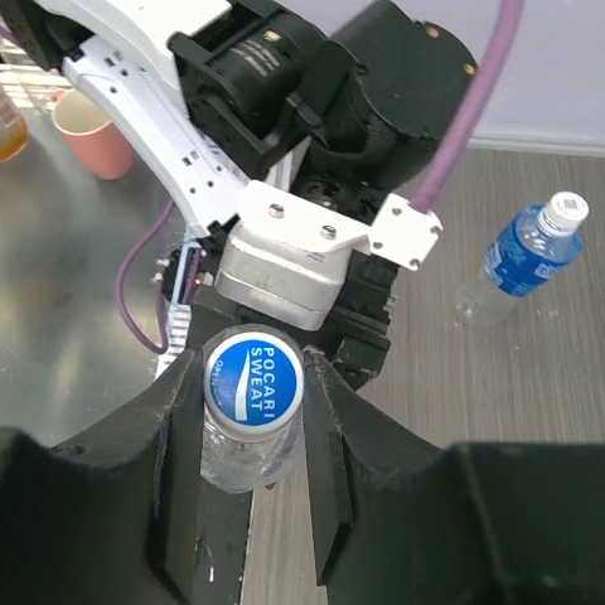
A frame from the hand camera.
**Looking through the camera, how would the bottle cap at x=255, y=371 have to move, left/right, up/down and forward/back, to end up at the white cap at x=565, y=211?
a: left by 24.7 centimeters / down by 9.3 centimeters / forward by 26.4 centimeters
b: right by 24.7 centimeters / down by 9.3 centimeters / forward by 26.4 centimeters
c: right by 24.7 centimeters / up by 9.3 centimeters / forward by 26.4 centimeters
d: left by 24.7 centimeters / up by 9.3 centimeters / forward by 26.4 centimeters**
c

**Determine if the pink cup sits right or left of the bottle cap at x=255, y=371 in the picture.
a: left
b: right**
a

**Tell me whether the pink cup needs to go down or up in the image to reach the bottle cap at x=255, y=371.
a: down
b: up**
a

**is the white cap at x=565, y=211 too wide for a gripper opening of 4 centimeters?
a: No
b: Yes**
a

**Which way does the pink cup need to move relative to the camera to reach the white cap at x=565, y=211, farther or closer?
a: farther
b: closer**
b

